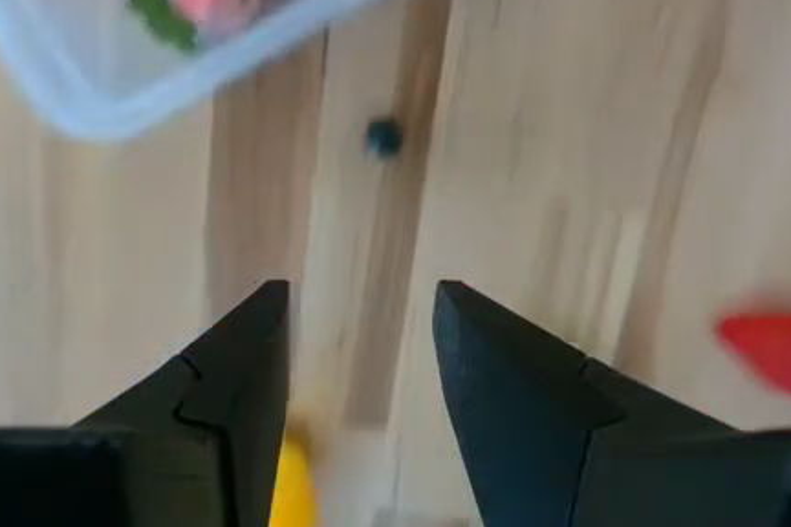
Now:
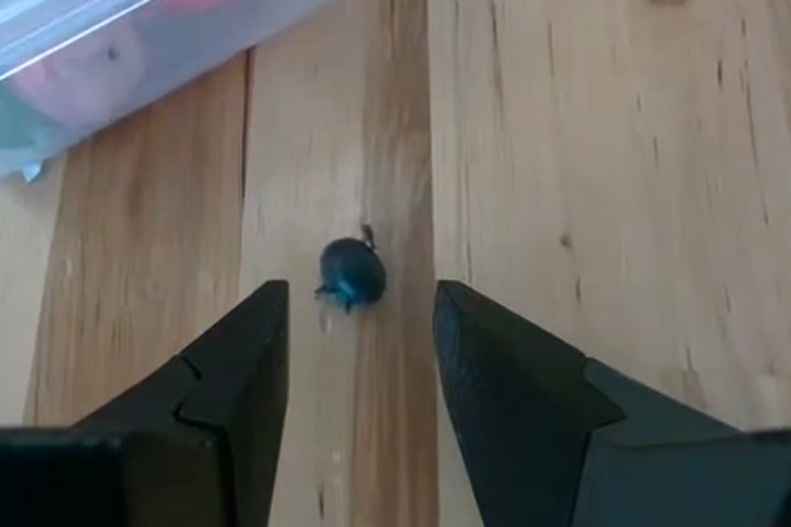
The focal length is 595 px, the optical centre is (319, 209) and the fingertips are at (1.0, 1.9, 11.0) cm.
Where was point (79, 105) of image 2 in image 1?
[225, 28]
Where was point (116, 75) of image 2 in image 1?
[244, 15]
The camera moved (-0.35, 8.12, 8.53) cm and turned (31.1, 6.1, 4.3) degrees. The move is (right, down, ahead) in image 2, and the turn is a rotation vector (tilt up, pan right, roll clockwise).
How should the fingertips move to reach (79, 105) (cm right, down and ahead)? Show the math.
In image 1: (225, 28)
Lens distortion: small
Corrected for the turn = (225, 28) rotated by (-31.1, -6.1, -4.3) degrees = (157, 369)
Parallax in y = 369 - 105 = 264 px
Pixels from centre = 369 - 209 = 160 px
Depth = (focal length * move down - pixels from centre * move ahead) / parallax = (595 * 8.12 - 160 * 8.53) / 264 = (4831.4 - 1364.8) / 264 = 3466.6 / 264 = 13.1 cm
Right of the camera = (x - centre x) * depth / focal length = (79 - 319) * 13.1 / 595 = -5.3 cm
Down from the camera = (y - centre y) * depth / focal length = (105 - 209) * 13.1 / 595 = -2.3 cm
From the fingertips = (right, down, depth) - fingertips = (-5.3, -2.3, 13.1) - (1.0, 1.9, 11.0) = (-6.3, -4.2, 2.1) cm
Between the fingers? no
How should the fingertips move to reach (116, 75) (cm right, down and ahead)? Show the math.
In image 1: (244, 15)
Lens distortion: small
Corrected for the turn = (244, 15) rotated by (-31.1, -6.1, -4.3) degrees = (177, 355)
Parallax in y = 355 - 75 = 280 px
Pixels from centre = 355 - 209 = 146 px
Depth = (focal length * move down - pixels from centre * move ahead) / parallax = (595 * 8.12 - 146 * 8.53) / 280 = (4831.4 - 1245.38) / 280 = 3586.02 / 280 = 12.8 cm
Right of the camera = (x - centre x) * depth / focal length = (116 - 319) * 12.8 / 595 = -4.4 cm
Down from the camera = (y - centre y) * depth / focal length = (75 - 209) * 12.8 / 595 = -2.9 cm
From the fingertips = (right, down, depth) - fingertips = (-4.4, -2.9, 12.8) - (1.0, 1.9, 11.0) = (-5.4, -4.8, 1.8) cm
Between the fingers? no
